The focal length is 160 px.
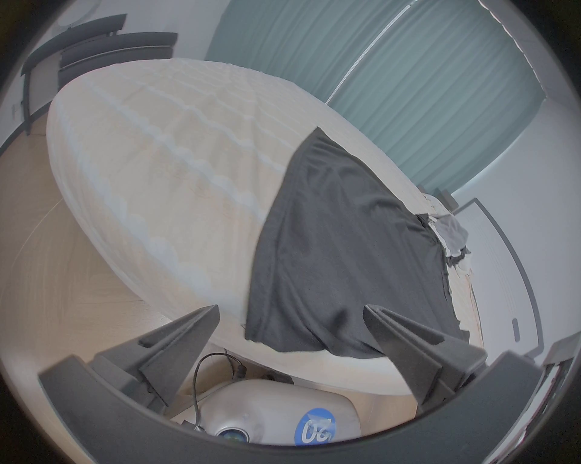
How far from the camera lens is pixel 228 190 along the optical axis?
0.131 meters

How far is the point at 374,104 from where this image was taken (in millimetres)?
1089

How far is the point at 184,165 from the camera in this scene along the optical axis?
0.119 metres

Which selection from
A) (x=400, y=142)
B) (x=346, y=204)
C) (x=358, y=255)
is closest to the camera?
(x=358, y=255)

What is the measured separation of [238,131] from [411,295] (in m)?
0.362

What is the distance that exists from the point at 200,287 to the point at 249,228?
0.192 feet

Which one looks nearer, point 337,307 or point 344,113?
point 337,307

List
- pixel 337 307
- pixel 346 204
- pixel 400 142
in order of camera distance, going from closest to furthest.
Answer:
pixel 337 307, pixel 346 204, pixel 400 142

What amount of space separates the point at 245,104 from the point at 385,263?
0.377 meters

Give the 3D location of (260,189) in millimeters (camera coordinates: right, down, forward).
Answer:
(-29, -42, 151)

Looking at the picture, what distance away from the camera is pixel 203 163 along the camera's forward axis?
0.431 feet

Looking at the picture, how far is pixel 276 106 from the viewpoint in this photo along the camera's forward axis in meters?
0.330

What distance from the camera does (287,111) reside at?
347mm

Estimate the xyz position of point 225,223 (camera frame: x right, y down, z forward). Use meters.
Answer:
(-0.050, -0.007, 0.117)

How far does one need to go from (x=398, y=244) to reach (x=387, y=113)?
5.207 ft

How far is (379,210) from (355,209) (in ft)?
0.291

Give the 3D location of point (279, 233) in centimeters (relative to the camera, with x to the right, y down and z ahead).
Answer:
(-0.8, 0.1, 13.2)

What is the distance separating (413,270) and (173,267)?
34.6 cm

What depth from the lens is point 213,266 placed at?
0.102 meters

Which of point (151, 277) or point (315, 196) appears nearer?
point (151, 277)

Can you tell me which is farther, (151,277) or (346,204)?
(346,204)

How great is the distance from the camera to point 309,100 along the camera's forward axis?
2.228ft

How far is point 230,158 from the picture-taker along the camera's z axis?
0.153m
